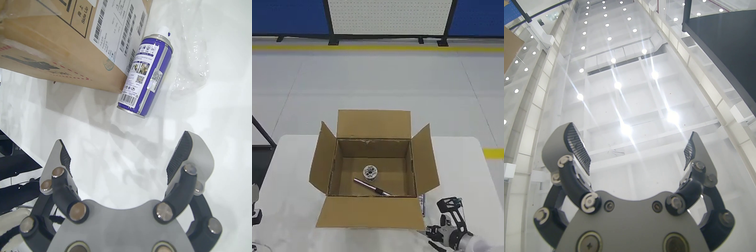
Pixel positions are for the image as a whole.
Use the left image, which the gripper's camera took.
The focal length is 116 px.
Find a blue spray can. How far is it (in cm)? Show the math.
Pixel: (148, 77)
Opposite edges: (131, 113), (162, 35)
Size in pixels = sqrt((162 - 131)**2 + (113 - 35)**2) = 84 px
Real size ~ 10.7 cm
Distance = focal length * real size / size in pixels = 116 * 10.7 / 84 = 14.8 cm
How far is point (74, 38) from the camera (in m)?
0.095
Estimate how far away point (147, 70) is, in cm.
14.1
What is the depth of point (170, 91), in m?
0.168
